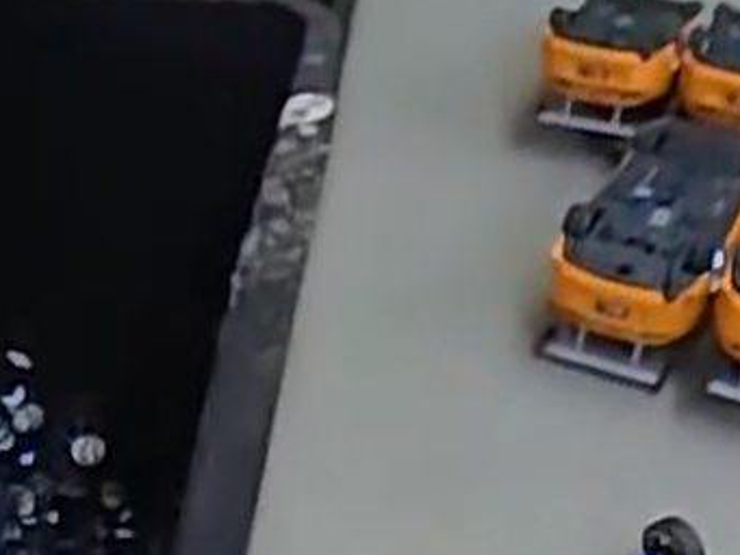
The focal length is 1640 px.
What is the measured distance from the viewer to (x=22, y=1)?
27.63 inches

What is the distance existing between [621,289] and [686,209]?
5.0 cm

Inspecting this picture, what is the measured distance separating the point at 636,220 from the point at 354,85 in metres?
0.208

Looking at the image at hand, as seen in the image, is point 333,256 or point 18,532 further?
point 18,532

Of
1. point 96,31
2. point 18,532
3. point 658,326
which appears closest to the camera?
point 658,326

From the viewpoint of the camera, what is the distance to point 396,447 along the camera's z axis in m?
0.509

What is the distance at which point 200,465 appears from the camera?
0.491 m

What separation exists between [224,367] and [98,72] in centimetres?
27.0

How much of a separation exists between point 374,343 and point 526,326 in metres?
0.051

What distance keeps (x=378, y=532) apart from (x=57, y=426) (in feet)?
1.278

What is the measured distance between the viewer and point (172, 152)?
2.776ft

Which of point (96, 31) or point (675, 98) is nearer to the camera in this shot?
point (675, 98)

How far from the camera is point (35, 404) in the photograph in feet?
2.720

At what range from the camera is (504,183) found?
2.019ft

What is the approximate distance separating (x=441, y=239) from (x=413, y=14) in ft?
0.518

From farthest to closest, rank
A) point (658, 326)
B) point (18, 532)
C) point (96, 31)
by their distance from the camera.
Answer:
point (18, 532)
point (96, 31)
point (658, 326)

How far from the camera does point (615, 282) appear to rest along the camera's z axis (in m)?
0.504

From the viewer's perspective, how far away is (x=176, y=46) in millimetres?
720

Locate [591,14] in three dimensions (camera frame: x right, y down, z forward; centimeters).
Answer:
(8.7, -10.4, 64.7)

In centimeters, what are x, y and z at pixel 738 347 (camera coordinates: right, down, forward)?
(11.2, 2.1, 48.8)

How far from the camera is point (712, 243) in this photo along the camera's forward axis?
523 millimetres

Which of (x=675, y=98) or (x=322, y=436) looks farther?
(x=675, y=98)

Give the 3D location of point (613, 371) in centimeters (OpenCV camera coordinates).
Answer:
(7.7, 3.0, 51.8)
